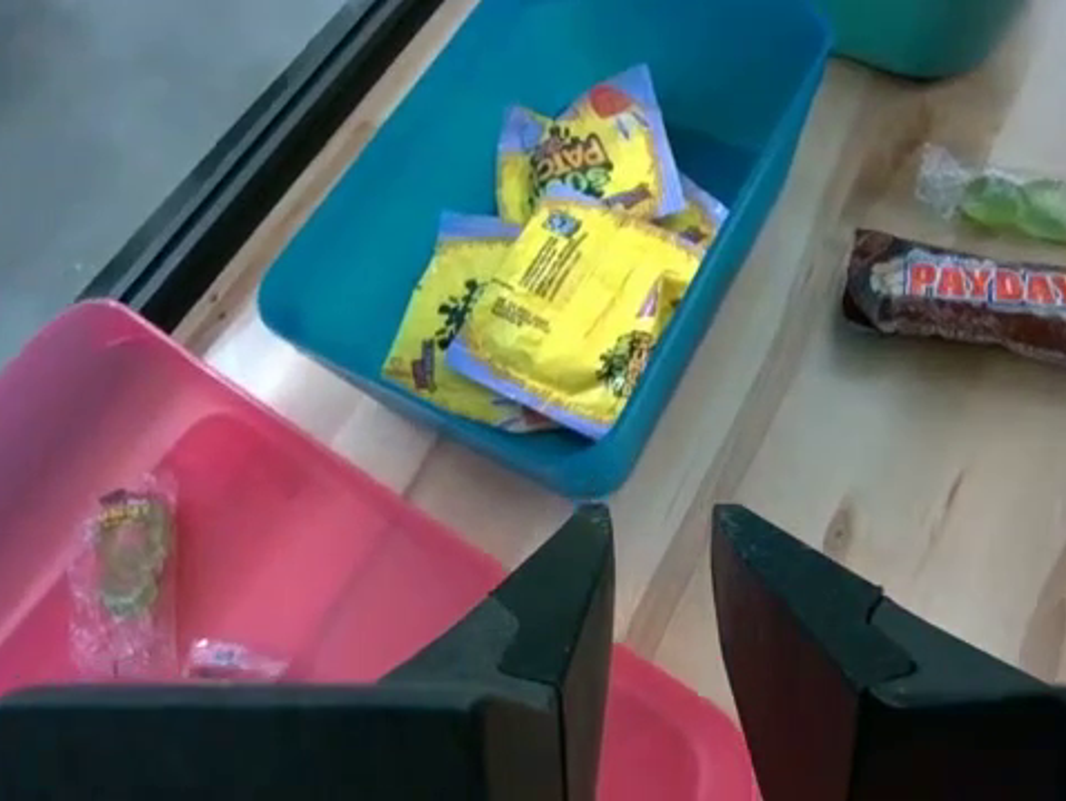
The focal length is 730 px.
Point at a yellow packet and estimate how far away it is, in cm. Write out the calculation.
Pixel: (554, 344)
Endpoints: (524, 402), (620, 213)
Span in pixels = √((620 − 524)² + (402 − 213)²) = 212 px
True span ≈ 7.8 cm
Distance from the camera = focal length × true span ÷ span in pixels = 730 × 7.8 ÷ 212 = 26.9 cm
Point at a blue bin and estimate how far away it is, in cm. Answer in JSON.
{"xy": [732, 52], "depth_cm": 26.9}
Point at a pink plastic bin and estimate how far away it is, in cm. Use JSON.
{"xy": [311, 554], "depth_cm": 25.7}
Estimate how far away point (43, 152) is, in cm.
161.7
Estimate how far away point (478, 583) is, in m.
0.244
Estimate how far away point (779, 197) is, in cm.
29.1
